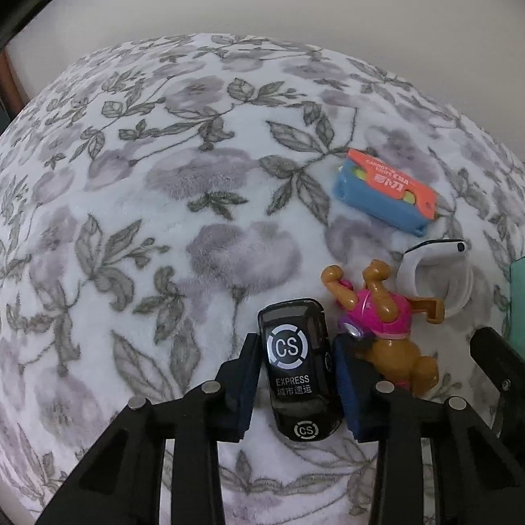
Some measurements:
Which way should the gripper drift, left or right, to bump into the floral cloth at x=157, y=199?
Left.
If this photo were printed as a transparency, would the floral cloth at x=157, y=199 appear on the left or right when viewed face-down?
Right.
